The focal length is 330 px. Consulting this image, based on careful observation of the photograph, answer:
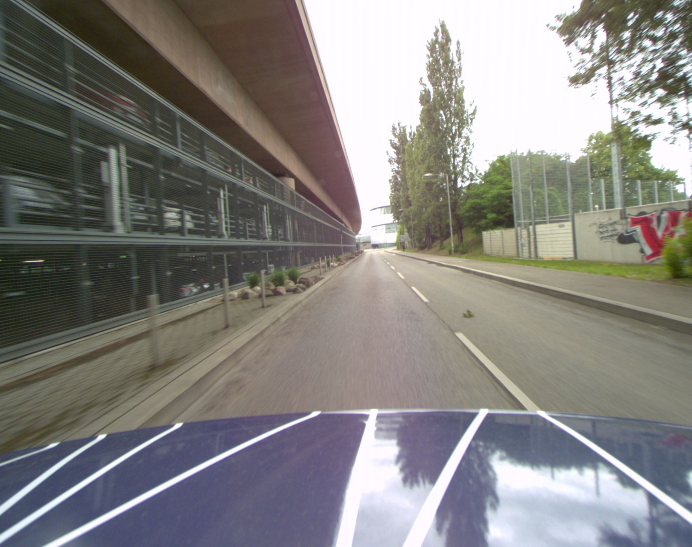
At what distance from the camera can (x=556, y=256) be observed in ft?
58.4

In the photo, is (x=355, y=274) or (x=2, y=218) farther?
(x=355, y=274)

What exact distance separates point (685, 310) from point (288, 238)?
19.8 m

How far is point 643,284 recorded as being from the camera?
8.81m

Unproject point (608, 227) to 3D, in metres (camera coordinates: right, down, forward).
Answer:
(13.03, -2.26, 14.81)

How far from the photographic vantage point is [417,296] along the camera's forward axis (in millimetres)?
10254

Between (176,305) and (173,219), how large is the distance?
3344 millimetres

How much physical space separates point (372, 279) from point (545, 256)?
36.6ft

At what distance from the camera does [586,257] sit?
1607cm

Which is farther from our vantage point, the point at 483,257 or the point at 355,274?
the point at 483,257

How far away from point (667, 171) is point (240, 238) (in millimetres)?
43054

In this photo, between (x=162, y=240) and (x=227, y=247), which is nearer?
(x=162, y=240)

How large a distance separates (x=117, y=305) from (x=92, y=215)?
1.95 metres

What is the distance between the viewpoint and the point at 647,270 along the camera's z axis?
466 inches

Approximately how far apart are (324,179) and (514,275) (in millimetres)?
31045

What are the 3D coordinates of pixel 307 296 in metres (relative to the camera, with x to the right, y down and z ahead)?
(-1.15, 0.69, 10.38)

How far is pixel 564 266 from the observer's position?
15.4 m

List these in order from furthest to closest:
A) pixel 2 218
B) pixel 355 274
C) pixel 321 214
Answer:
pixel 321 214, pixel 355 274, pixel 2 218

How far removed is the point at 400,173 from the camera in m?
74.5

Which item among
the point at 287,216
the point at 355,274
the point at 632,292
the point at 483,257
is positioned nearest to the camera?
the point at 632,292

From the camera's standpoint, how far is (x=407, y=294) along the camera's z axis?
10.7 metres

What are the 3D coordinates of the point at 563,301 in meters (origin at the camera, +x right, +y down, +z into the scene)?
(5.37, 0.68, 7.63)

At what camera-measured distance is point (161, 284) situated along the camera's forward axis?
30.0 ft
